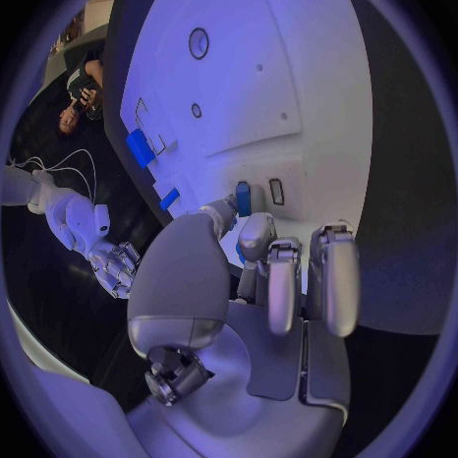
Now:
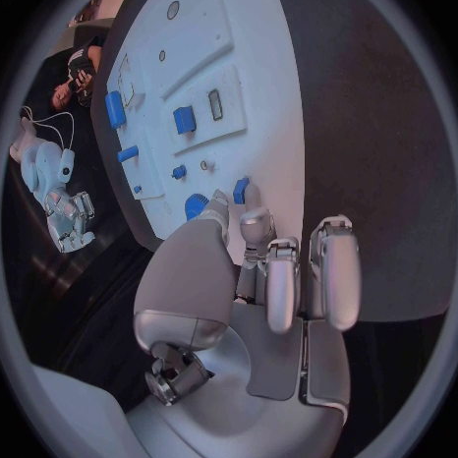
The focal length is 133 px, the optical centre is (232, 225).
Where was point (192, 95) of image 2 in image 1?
[247, 172]
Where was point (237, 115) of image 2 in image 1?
[299, 207]
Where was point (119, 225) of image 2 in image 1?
[151, 221]
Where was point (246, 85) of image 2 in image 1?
[311, 179]
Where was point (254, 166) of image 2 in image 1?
[307, 239]
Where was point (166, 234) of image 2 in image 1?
hidden
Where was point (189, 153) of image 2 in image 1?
hidden
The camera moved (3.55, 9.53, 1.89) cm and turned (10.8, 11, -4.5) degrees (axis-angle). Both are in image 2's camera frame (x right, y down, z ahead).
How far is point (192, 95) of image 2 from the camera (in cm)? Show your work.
In image 1: (247, 172)
Lens distortion: too large to triangulate
Depth by eye ≈ 11.4 cm
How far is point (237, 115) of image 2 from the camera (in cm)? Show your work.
In image 1: (299, 207)
Lens distortion: too large to triangulate
Depth by eye ≈ 10.7 cm
